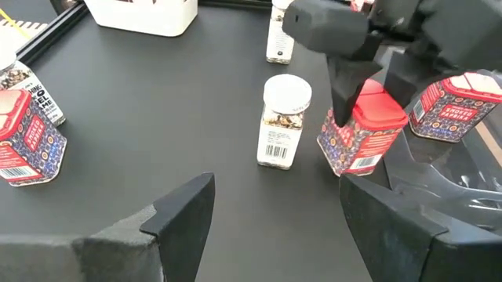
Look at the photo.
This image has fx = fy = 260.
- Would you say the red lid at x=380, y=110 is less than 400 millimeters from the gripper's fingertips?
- Yes.
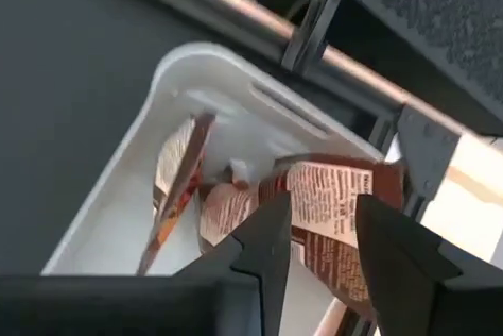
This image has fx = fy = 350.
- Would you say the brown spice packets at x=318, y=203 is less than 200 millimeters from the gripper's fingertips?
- Yes.
